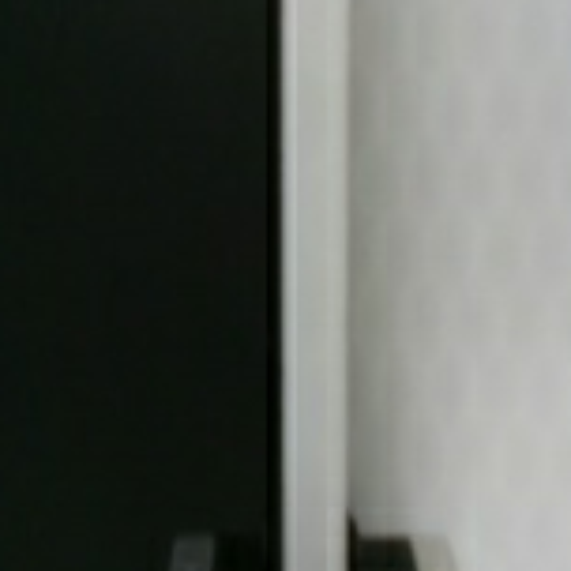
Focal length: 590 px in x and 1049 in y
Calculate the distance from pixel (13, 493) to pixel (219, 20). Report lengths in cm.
7.5cm
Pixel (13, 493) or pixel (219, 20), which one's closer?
Pixel (219, 20)
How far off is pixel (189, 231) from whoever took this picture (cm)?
11.6cm
